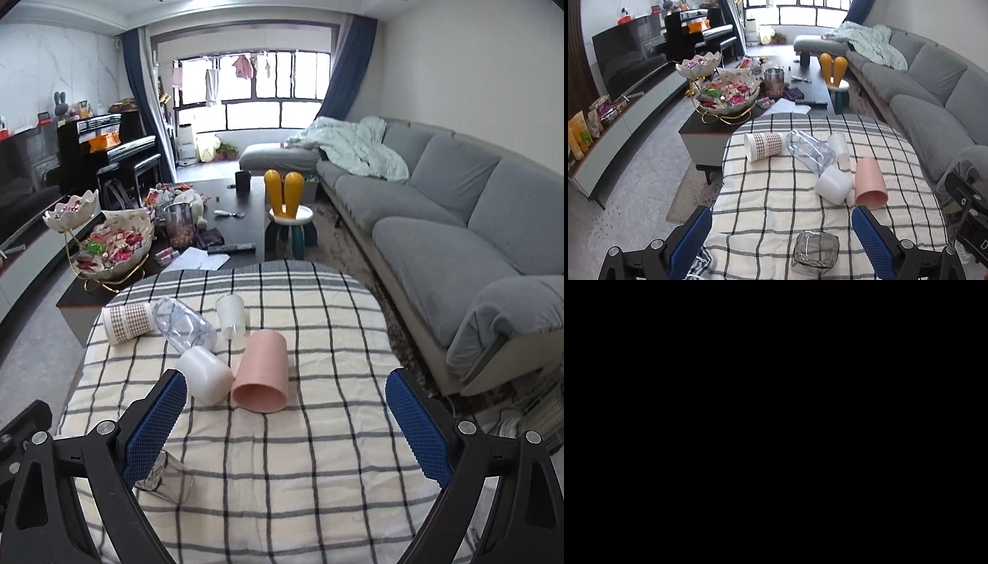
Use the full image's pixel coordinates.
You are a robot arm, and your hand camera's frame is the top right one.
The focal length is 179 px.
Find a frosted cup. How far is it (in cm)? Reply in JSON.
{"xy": [839, 145], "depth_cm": 44.2}
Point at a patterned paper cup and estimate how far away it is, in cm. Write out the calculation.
Location: (764, 146)
Opposite edges: (763, 132), (765, 158)
Size in pixels = √((765 - 763)² + (158 - 132)²) = 26 px
Physical size ≈ 6.2 cm
Depth = focal length · physical size / size in pixels = 179 · 6.2 / 26 = 42.7 cm
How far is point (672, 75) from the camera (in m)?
1.545
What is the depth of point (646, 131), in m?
1.422
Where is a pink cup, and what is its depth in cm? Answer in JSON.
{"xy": [870, 184], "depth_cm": 32.4}
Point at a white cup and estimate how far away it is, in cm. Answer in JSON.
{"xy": [834, 185], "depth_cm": 33.9}
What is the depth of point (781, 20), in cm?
359.0
